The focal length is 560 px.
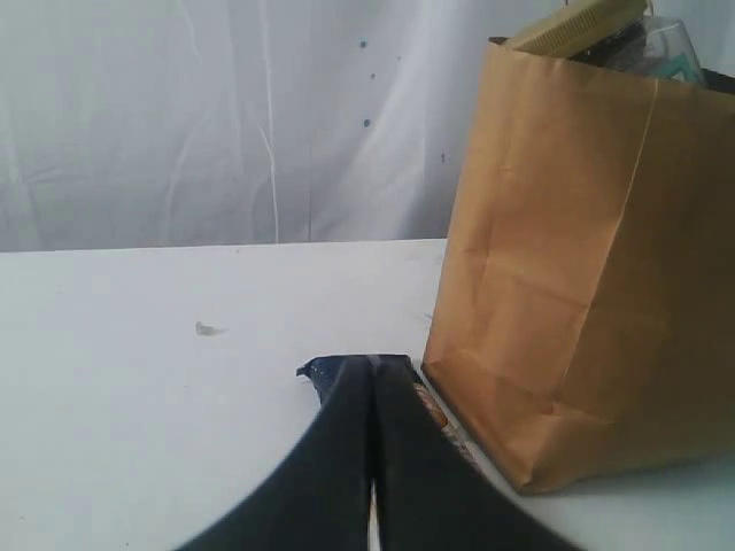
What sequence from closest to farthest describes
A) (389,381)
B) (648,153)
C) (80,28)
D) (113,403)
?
(389,381) → (648,153) → (113,403) → (80,28)

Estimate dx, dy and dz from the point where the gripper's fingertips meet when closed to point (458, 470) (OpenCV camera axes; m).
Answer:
(0.011, -0.002, -0.043)

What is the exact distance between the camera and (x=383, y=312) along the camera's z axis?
59.5 cm

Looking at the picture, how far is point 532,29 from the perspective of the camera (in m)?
0.32

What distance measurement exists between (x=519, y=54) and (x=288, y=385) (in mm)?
307

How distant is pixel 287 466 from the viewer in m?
0.08

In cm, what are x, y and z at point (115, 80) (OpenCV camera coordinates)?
(-30.5, -20.6, 69.5)

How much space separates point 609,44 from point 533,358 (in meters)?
0.18

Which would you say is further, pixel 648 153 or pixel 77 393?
pixel 77 393

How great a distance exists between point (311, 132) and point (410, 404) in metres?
0.70

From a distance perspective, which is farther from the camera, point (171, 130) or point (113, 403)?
point (171, 130)

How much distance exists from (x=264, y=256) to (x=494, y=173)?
43.3cm

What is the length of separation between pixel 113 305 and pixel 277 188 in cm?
29.0

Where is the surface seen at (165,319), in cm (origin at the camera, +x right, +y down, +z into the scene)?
(-19.5, 6.8, 55.5)

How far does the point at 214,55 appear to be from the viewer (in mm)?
705

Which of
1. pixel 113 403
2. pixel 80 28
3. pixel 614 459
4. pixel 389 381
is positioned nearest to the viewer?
pixel 389 381

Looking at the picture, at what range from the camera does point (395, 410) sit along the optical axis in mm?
93

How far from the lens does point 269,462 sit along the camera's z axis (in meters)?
0.39

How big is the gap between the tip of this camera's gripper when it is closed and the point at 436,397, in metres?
0.36

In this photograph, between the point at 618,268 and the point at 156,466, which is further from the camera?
the point at 156,466

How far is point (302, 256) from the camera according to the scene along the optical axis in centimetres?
72.9

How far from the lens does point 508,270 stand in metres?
0.35

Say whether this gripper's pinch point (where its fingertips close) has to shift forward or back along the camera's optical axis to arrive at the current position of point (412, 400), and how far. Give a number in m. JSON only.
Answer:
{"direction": "back", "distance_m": 0.022}

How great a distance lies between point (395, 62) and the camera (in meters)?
0.75

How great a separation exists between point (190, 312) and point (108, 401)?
14.7cm

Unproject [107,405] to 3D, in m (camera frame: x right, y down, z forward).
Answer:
(-0.195, 0.118, 0.431)

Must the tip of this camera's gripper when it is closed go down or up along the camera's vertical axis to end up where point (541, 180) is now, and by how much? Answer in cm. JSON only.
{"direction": "up", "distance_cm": 7.1}
